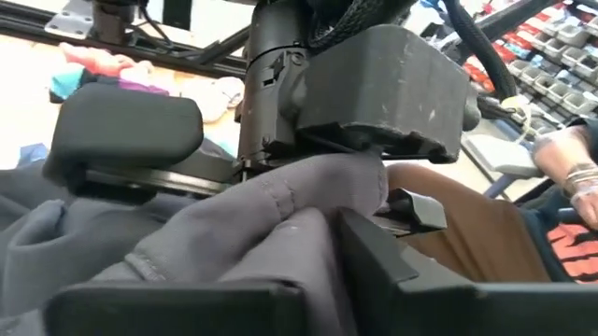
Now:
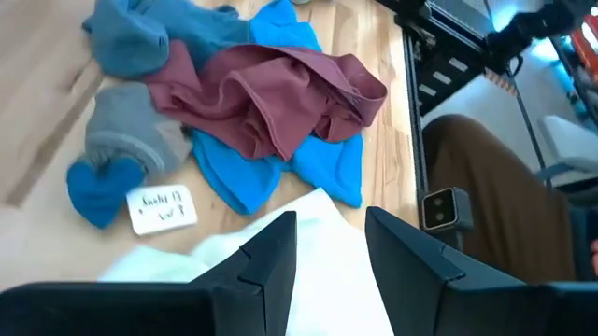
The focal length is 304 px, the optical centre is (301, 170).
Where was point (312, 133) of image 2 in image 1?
hidden
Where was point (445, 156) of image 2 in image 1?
hidden
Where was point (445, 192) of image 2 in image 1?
hidden
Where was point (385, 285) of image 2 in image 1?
on the gripper
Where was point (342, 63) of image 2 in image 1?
hidden
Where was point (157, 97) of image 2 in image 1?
hidden
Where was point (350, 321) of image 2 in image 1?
out of view
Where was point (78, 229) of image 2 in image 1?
out of view
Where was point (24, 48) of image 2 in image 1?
out of view
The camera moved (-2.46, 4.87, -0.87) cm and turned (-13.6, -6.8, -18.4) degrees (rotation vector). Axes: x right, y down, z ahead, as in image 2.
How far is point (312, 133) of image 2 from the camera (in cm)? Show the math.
Same point in image 1: hidden, so can't triangulate
Depth ≈ 33.3 cm
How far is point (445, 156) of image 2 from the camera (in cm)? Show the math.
Same point in image 1: hidden, so can't triangulate
Depth ≈ 69.3 cm
